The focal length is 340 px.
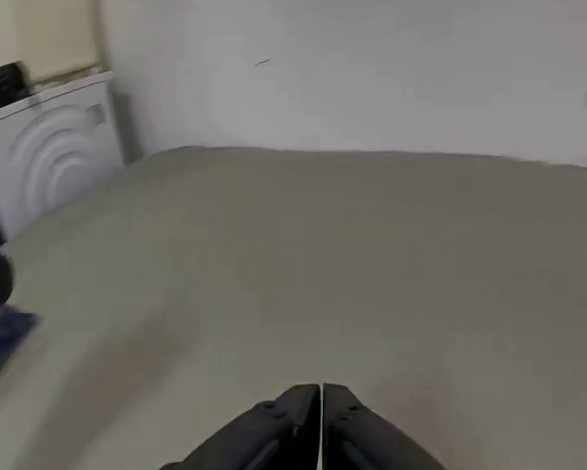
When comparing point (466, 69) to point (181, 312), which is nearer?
point (181, 312)

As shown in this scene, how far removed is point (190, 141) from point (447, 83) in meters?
0.907

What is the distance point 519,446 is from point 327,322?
9.18 inches

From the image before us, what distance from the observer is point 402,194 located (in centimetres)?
63.7

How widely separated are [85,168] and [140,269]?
807mm

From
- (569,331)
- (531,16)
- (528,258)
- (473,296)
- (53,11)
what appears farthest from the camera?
(53,11)

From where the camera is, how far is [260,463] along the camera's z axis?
65 millimetres

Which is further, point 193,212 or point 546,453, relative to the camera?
point 193,212

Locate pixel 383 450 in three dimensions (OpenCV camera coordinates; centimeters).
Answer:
(1.9, 4.8, 6.5)

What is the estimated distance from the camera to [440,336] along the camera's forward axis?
32.4 centimetres

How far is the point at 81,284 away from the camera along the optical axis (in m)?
0.495

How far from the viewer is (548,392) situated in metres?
0.236

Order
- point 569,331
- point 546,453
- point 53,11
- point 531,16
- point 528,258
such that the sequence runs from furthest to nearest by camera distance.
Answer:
point 53,11 → point 531,16 → point 528,258 → point 569,331 → point 546,453

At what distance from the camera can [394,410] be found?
0.864 ft

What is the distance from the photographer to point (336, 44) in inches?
33.84

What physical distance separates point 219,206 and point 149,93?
0.812m

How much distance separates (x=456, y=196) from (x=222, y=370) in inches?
20.48

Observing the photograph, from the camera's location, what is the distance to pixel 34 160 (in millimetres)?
877

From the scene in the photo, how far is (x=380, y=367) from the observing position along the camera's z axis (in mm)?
305

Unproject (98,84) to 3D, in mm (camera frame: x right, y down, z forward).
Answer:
(-725, -545, 1059)

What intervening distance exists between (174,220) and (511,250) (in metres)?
0.597

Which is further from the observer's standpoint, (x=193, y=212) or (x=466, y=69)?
(x=466, y=69)

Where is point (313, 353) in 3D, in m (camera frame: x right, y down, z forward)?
(0.019, 0.120, 0.332)
